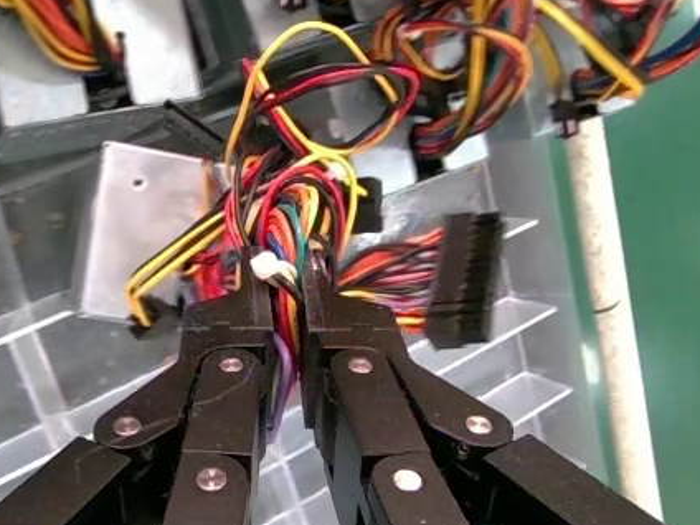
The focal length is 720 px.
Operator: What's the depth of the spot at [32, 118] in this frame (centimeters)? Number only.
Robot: 26.7
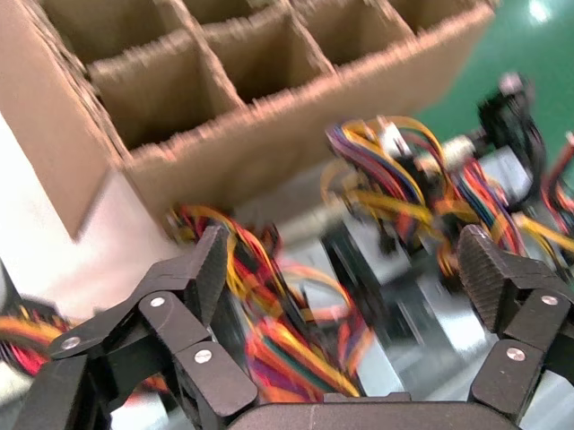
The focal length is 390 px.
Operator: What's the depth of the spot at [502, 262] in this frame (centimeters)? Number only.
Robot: 11.7
